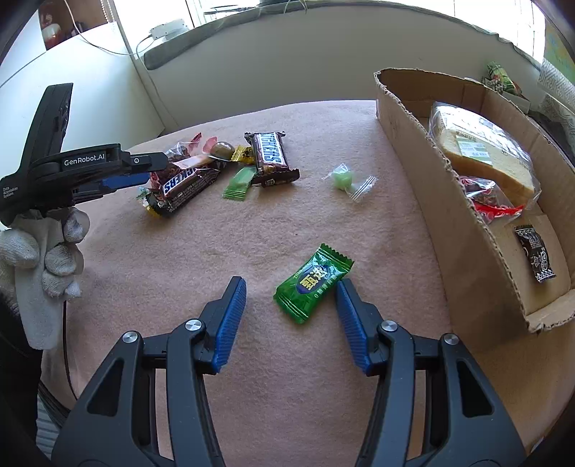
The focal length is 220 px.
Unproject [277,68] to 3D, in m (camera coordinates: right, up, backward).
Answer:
(-0.033, 0.459, -0.521)

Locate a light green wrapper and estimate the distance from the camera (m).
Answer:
[238,183], 0.191 m

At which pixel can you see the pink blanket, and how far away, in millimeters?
[179,258], 158 millimeters

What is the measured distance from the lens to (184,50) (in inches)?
17.97

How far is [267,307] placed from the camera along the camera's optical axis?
0.400 feet

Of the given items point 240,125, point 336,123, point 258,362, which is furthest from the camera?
point 240,125

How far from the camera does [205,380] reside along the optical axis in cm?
9.9

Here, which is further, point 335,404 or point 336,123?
point 336,123

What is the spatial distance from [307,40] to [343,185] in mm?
558

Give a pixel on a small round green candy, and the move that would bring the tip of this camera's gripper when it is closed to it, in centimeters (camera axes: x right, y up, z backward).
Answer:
(341, 179), offset (3.8, 7.2, -3.1)

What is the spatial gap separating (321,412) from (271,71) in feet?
2.331

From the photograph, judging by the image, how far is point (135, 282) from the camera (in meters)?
0.150

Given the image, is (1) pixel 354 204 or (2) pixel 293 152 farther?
(2) pixel 293 152

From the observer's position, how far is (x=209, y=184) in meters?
0.206

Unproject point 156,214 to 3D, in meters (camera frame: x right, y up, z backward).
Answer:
(-0.127, 0.011, -0.186)

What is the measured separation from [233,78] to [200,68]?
0.114m

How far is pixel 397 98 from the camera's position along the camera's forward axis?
0.415 ft

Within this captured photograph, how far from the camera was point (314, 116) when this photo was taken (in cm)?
24.4

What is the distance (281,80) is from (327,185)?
1.815 feet

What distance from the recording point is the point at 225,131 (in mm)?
267
